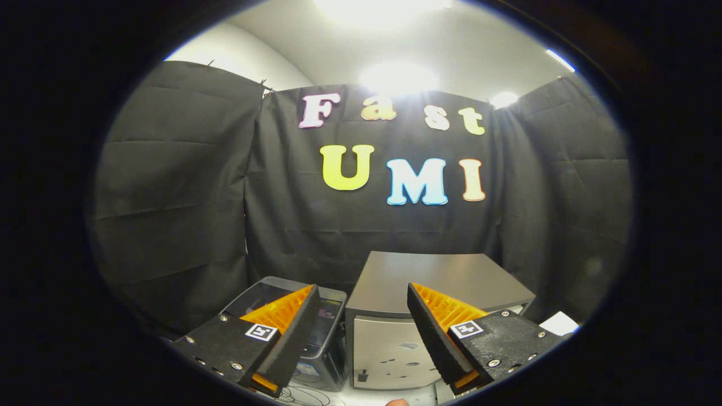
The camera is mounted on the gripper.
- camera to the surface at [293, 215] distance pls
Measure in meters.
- 1.035 m
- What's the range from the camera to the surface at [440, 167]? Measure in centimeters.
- 100.4 cm
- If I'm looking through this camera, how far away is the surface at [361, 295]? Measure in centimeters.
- 31.0 cm
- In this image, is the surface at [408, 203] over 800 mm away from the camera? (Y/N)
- Y
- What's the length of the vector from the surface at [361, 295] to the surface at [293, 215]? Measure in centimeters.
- 85.4 cm
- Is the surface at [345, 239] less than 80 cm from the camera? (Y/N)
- N
